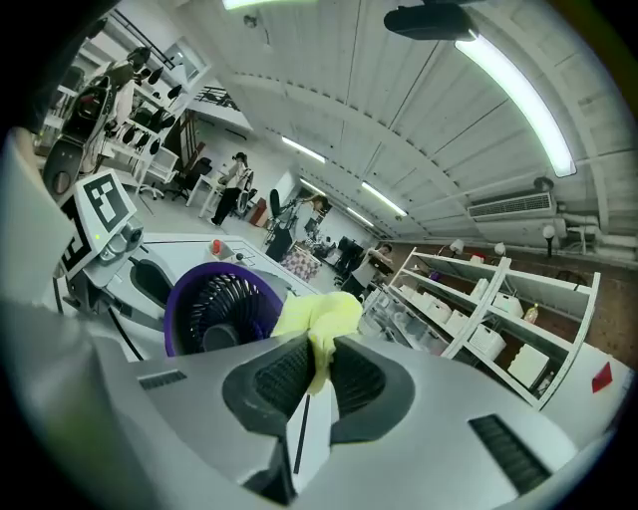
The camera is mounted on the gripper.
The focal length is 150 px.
> which is deeper point x=325, y=184 or point x=308, y=268
Tell me briefly.
Comparing point x=308, y=268 and point x=325, y=184, the more distant object is point x=325, y=184.
> which is deeper point x=349, y=168 or point x=295, y=283
Tell me briefly.
Comparing point x=295, y=283 and point x=349, y=168, the more distant object is point x=349, y=168.
> which is deeper point x=318, y=127 or point x=396, y=147
Tell me briefly.
Comparing point x=396, y=147 and point x=318, y=127, the more distant object is point x=318, y=127.
